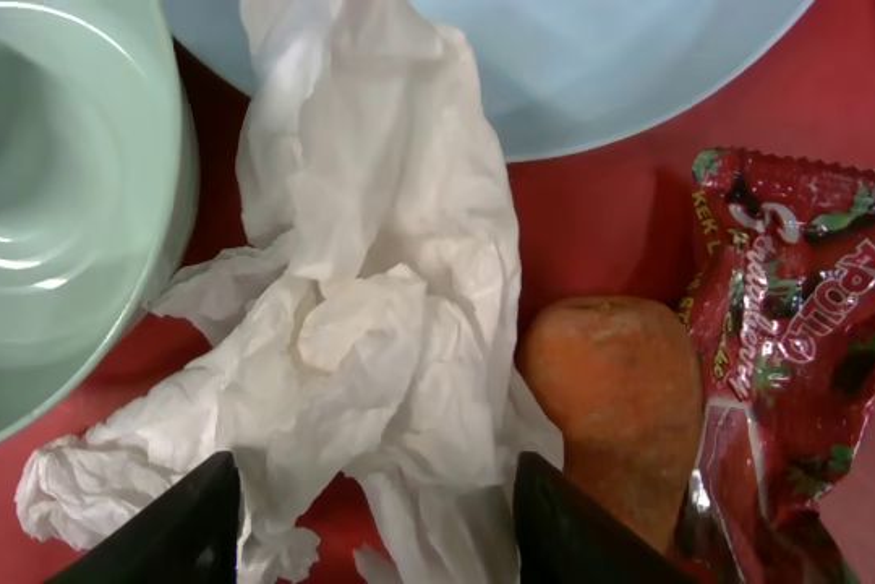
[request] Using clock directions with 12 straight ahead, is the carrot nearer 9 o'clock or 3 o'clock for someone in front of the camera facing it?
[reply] 9 o'clock
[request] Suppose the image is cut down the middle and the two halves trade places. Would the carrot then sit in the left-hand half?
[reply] yes
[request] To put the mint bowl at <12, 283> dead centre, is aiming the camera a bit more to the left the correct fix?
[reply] yes
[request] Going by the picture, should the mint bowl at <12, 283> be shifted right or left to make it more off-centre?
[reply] left
